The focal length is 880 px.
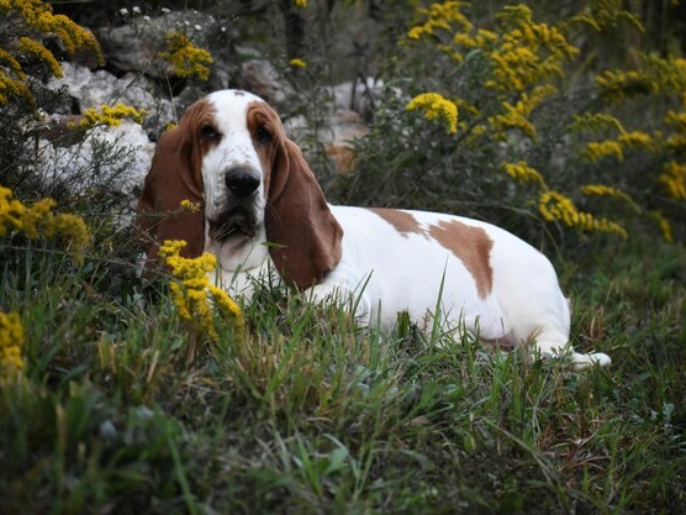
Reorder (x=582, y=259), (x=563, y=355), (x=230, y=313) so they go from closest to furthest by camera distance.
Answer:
(x=230, y=313), (x=563, y=355), (x=582, y=259)

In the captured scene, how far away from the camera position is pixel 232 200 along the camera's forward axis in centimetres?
351

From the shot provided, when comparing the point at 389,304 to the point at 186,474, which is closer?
the point at 186,474

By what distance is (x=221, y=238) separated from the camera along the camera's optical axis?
3706 mm

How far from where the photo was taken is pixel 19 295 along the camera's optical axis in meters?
2.76

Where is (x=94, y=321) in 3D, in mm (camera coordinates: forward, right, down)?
(3011, -853, 220)

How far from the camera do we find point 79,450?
2.04 metres

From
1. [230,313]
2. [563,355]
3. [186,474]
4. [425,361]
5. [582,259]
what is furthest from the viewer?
[582,259]

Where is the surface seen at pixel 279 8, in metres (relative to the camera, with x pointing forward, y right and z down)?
(5.75, -0.42, -1.63)

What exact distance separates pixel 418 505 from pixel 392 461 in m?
0.20

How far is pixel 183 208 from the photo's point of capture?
11.6ft

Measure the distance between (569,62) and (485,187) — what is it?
1.94 m

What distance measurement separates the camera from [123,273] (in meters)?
3.56

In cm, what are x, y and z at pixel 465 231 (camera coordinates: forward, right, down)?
(463, 65, -14)

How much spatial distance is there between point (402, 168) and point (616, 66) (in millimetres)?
2768

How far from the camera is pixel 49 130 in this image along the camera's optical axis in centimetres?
379

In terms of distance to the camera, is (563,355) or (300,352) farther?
(563,355)

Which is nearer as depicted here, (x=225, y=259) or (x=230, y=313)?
(x=230, y=313)

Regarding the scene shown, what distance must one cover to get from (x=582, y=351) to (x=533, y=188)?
1818 mm

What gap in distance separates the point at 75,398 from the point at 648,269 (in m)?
5.11

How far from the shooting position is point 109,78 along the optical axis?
4.85m

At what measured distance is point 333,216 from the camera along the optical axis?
3.99m

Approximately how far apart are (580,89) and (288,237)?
4.36 metres
